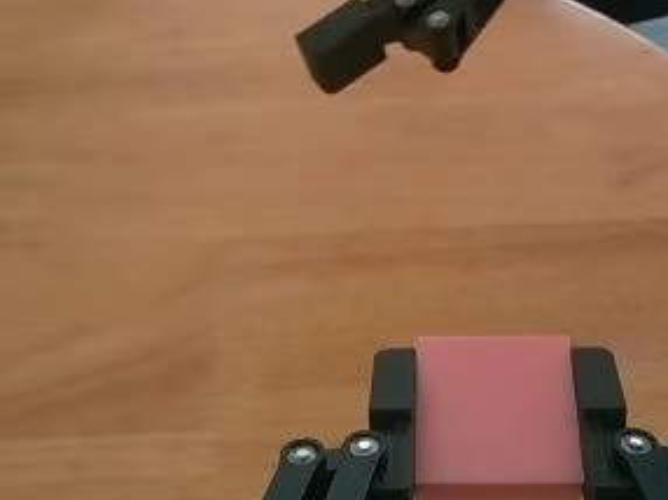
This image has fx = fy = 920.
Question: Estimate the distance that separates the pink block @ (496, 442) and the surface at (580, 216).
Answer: Approximately 19.5 centimeters.

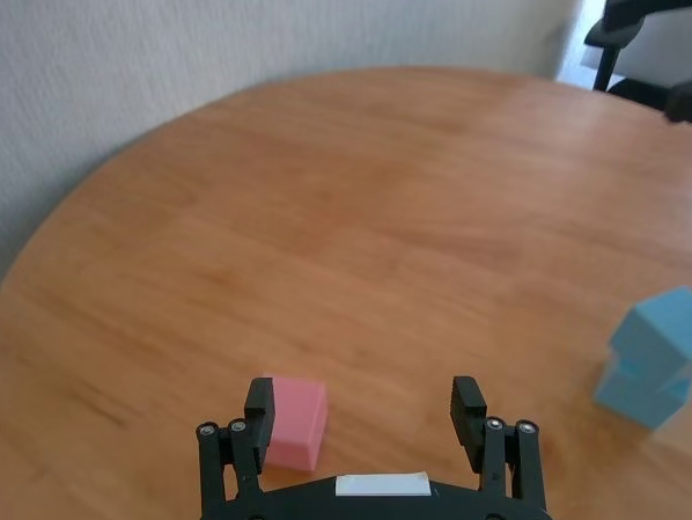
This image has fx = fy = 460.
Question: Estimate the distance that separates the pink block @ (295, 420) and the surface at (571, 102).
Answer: Approximately 42.8 centimeters.

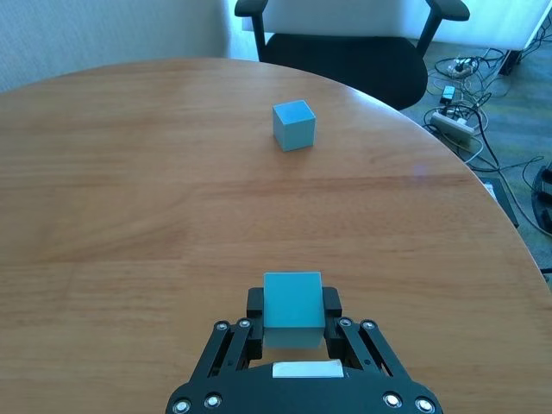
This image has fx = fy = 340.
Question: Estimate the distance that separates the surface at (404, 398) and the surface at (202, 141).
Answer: Approximately 27.6 centimeters.

